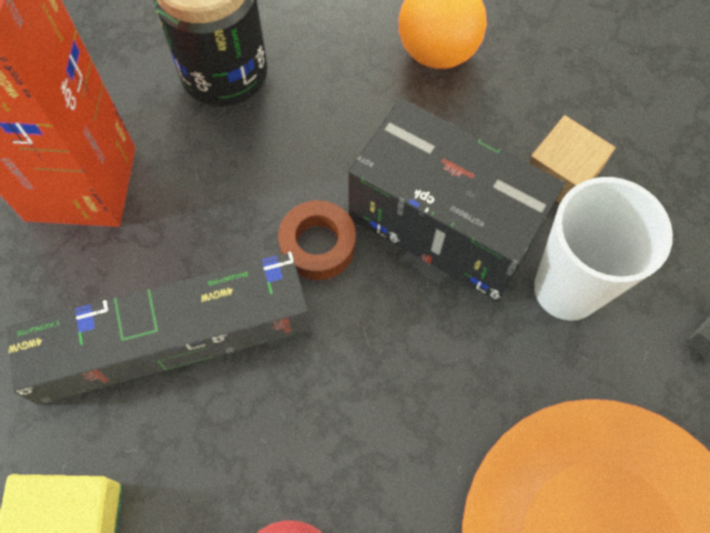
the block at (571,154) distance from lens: 55cm.
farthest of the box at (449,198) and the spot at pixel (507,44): The spot at pixel (507,44).
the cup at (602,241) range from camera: 52cm.
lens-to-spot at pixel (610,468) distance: 50cm.
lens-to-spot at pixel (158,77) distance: 62cm.
